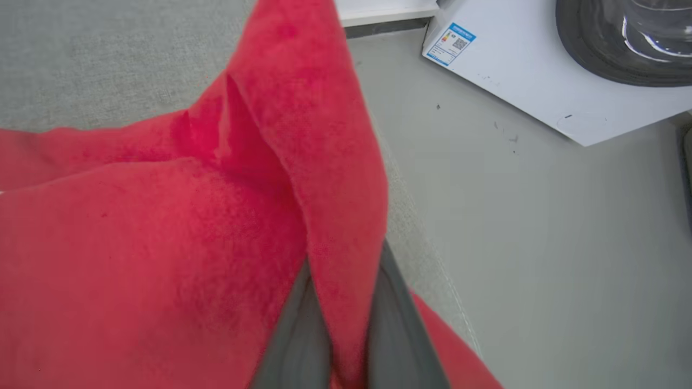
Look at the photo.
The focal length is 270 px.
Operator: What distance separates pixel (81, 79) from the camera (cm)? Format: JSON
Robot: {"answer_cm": 14.2}
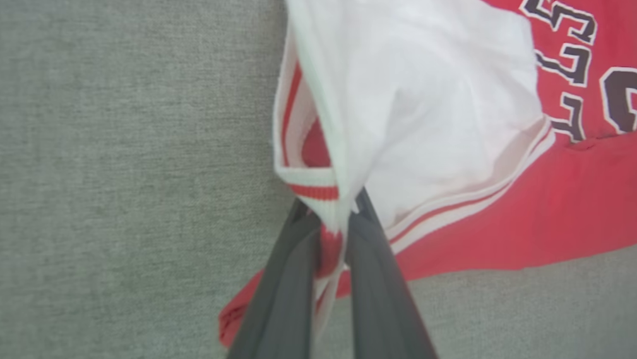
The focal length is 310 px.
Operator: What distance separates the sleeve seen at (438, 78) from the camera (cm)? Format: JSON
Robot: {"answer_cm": 13.6}
